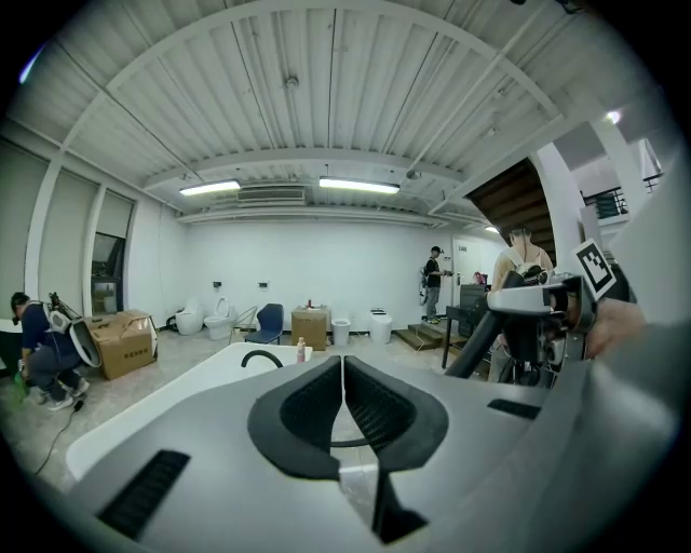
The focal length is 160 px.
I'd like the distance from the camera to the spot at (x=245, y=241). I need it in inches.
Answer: 128.2
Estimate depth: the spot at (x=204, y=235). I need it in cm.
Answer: 313.3
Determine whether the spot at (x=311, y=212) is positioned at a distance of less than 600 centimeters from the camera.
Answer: yes
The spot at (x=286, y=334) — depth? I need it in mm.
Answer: 3247
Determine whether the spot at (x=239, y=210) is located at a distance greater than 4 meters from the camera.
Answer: no
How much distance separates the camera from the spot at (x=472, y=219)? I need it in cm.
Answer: 300.5
